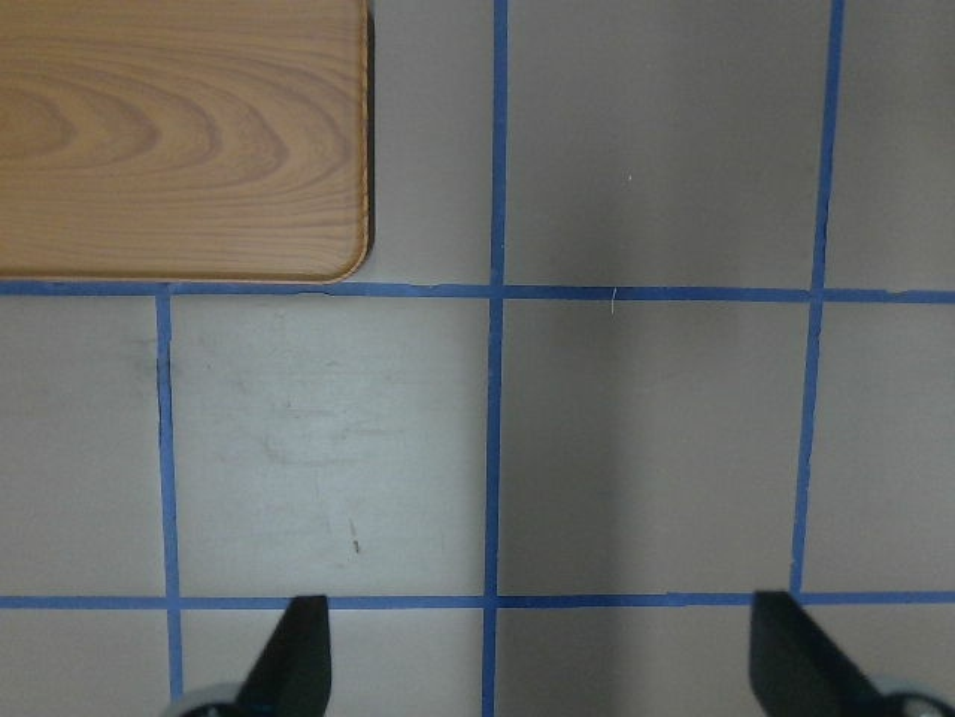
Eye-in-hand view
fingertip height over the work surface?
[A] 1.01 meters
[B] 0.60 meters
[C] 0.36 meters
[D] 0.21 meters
C
